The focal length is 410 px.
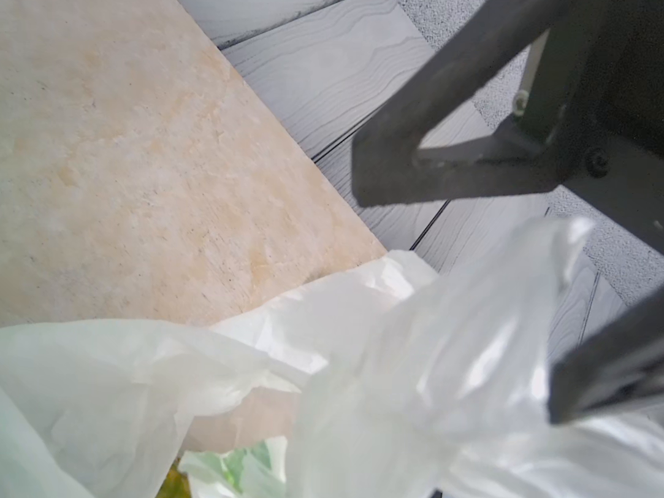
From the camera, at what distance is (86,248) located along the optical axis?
31.7cm

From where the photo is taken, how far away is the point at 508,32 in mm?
82

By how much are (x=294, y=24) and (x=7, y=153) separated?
442 millimetres

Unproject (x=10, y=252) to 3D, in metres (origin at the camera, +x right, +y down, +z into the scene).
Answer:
(-0.234, 0.003, 0.276)

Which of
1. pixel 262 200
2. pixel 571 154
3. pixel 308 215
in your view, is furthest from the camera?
pixel 308 215

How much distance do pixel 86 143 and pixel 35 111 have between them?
0.04 meters

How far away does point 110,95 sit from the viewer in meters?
0.42

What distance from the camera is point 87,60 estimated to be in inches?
16.51

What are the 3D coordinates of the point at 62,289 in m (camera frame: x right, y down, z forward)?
(-0.204, 0.029, 0.290)

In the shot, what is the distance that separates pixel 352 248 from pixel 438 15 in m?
0.33

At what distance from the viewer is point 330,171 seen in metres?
0.68

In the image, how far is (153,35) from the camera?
515 mm

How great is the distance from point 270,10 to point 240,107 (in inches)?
6.18

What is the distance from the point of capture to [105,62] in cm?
43.5

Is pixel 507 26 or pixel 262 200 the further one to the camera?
pixel 262 200

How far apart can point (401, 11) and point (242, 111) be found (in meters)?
0.27

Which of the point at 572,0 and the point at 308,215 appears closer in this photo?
the point at 572,0

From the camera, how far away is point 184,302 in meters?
0.36

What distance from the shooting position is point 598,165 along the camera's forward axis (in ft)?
0.42

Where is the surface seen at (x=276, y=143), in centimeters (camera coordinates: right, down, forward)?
(-8.1, -13.4, 59.0)

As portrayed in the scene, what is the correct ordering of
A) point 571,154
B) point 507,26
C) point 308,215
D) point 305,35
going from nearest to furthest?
point 507,26
point 571,154
point 308,215
point 305,35

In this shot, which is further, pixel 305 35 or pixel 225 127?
pixel 305 35

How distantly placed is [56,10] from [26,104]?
14.0cm
